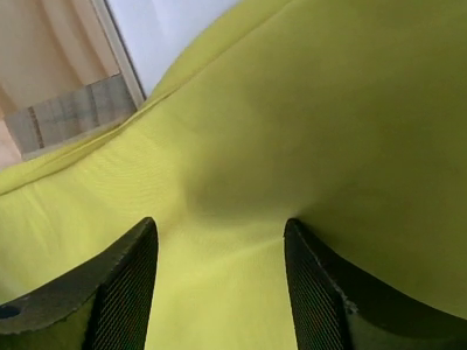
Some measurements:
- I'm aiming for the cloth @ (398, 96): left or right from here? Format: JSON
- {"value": "right"}
